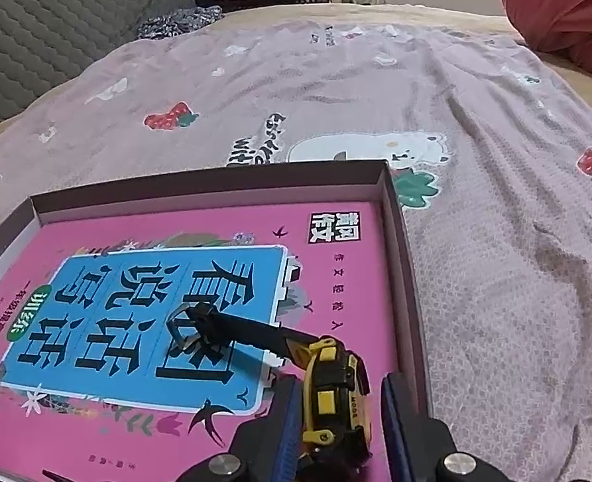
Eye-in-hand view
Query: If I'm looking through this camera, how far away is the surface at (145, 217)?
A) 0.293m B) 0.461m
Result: A) 0.293m
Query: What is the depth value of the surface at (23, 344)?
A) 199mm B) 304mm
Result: A) 199mm
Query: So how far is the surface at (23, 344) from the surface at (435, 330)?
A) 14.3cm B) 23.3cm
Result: B) 23.3cm
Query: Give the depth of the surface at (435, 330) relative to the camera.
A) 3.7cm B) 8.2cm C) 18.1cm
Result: C) 18.1cm
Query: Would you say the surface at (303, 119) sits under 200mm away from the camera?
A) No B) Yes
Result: A) No
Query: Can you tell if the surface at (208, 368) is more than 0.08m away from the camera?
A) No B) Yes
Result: B) Yes
